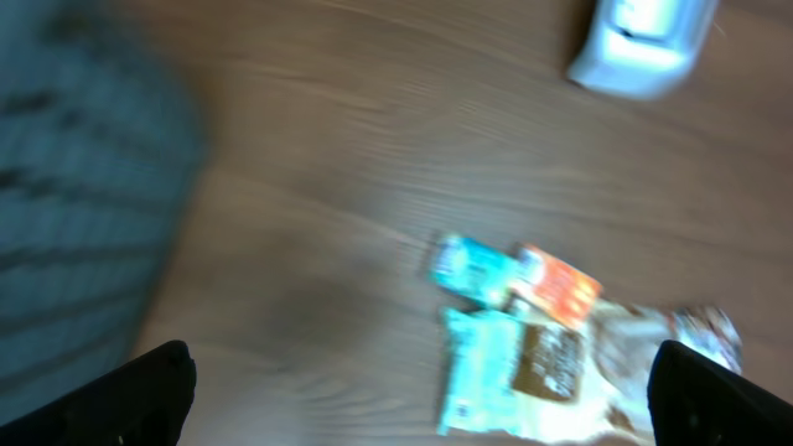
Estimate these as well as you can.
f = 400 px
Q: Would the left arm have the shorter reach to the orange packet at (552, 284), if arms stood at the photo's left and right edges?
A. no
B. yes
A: A.
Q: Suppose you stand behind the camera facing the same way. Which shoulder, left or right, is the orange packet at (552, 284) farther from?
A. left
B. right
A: A.
